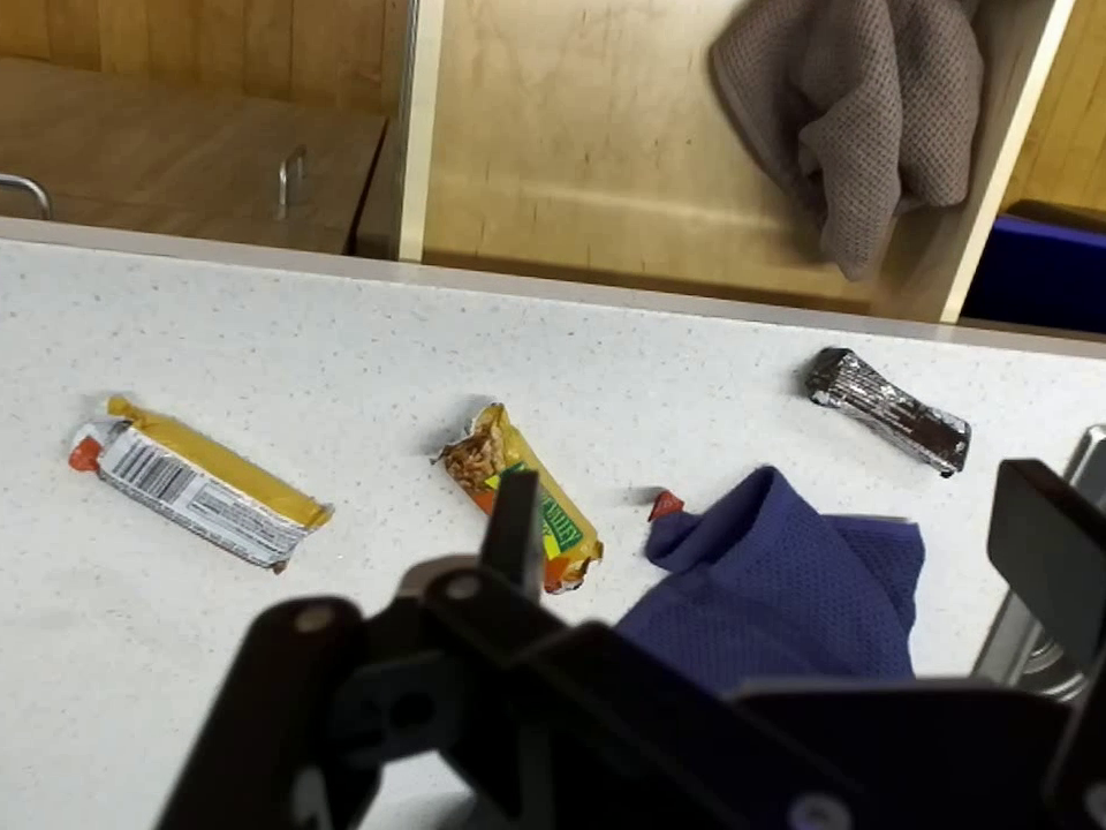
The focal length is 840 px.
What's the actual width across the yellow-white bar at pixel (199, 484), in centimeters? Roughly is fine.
4 centimeters
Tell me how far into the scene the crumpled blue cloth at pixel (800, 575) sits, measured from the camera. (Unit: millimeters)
501 millimeters
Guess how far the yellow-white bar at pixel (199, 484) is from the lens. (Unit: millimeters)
421 millimeters
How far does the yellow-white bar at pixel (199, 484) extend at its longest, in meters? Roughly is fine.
0.12 meters
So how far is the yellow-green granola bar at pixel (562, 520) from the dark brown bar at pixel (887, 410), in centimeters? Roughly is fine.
19 centimeters
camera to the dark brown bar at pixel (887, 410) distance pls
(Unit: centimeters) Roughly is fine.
48 centimeters
